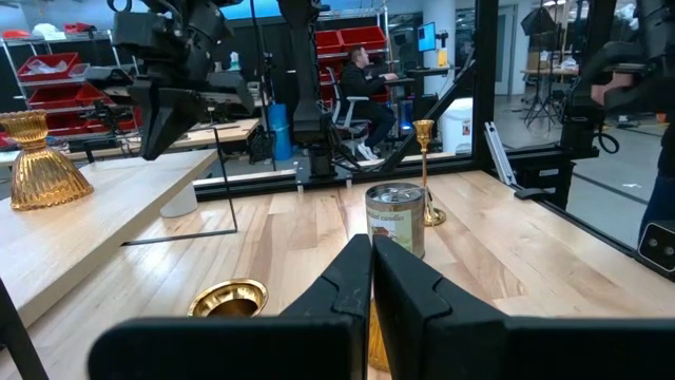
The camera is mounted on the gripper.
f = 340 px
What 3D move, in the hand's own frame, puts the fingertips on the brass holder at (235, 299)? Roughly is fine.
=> 12 centimetres to the left, 17 centimetres down and 20 centimetres forward in the gripper frame.
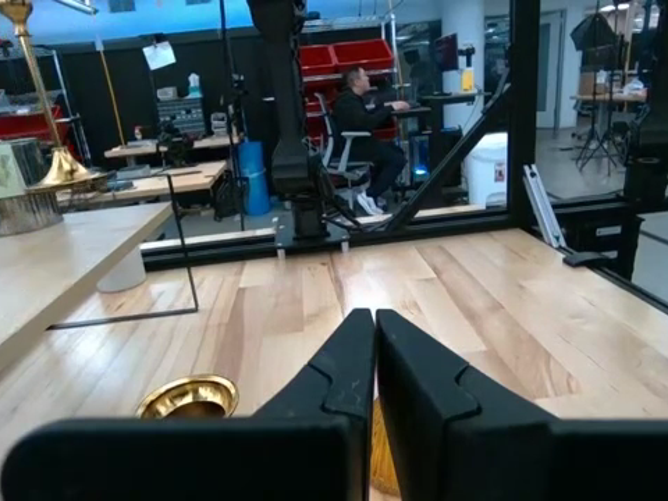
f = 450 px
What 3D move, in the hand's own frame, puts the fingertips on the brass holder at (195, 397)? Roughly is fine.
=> 12 centimetres to the left, 17 centimetres down and 20 centimetres forward in the gripper frame.
